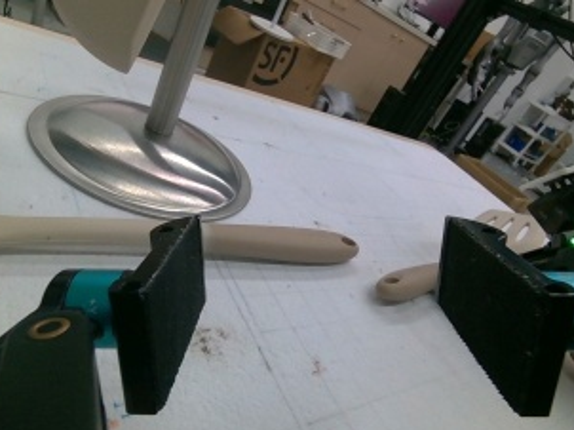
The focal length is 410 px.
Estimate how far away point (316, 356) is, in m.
0.205
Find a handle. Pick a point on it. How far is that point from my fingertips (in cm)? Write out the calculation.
Where the fingertips would meet: pixel (318, 254), depth ≈ 11.4 cm
Handle: pixel (407, 282), depth ≈ 27.4 cm
Ahead = object depth - fingertip depth = 27.4 - 11.4 = 16.0 cm
Right of the fingertips ≈ 7.3 cm
Down from the fingertips ≈ 2.9 cm
Total distance = √(ahead² + right² + down²) = √(16.0² + 7.3² + 2.9²) = 17.8 cm
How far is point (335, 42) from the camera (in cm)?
194.6
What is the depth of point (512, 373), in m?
0.075
